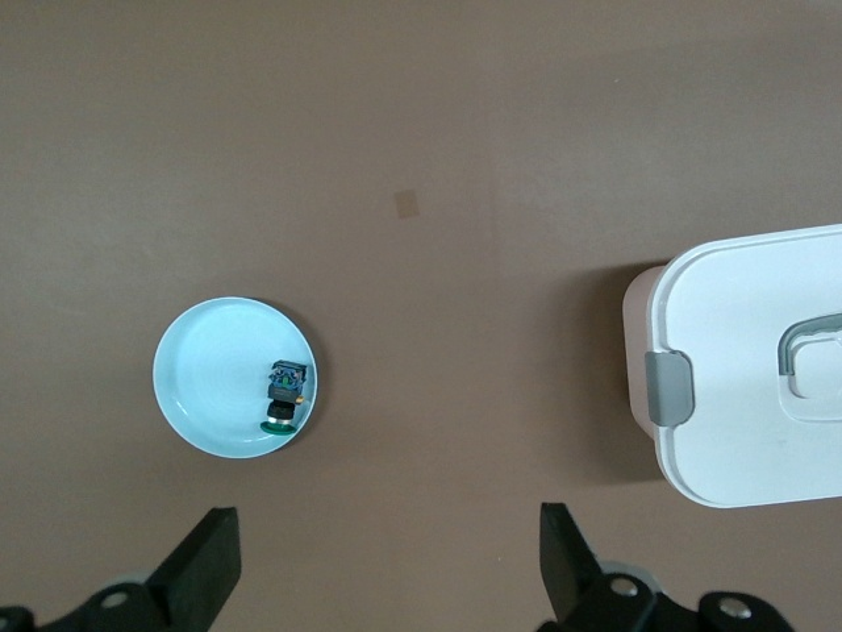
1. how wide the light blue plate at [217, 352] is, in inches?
7.3in
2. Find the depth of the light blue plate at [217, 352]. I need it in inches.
23.0in
